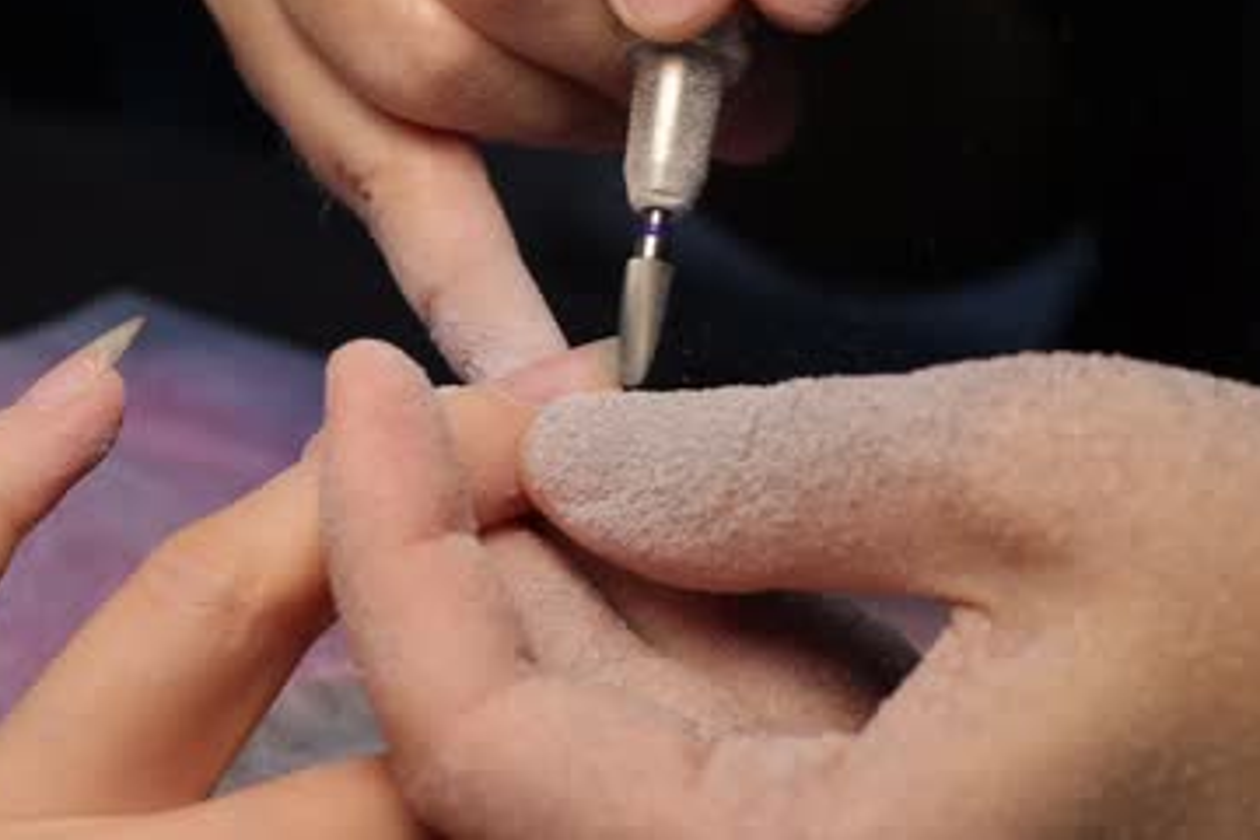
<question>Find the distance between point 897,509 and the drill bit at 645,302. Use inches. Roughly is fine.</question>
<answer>3 inches</answer>
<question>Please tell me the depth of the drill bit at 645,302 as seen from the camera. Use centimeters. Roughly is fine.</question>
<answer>38 centimeters</answer>
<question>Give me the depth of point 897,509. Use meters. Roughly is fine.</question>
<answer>0.31 meters</answer>
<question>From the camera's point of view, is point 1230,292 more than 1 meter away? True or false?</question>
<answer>false</answer>
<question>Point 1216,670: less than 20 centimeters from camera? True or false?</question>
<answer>false</answer>
